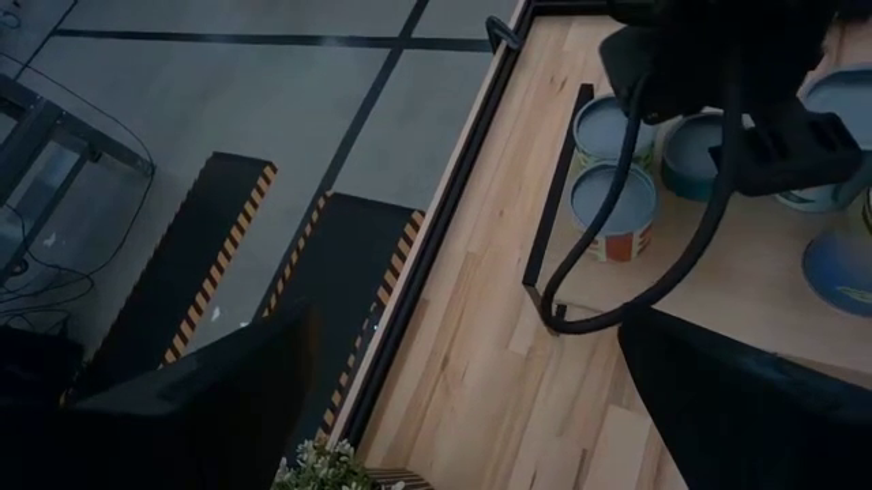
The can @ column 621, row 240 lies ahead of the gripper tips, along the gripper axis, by 21.3 centimeters.
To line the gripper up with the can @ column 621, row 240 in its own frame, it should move 12.4 centimeters right and 5.0 centimeters down.
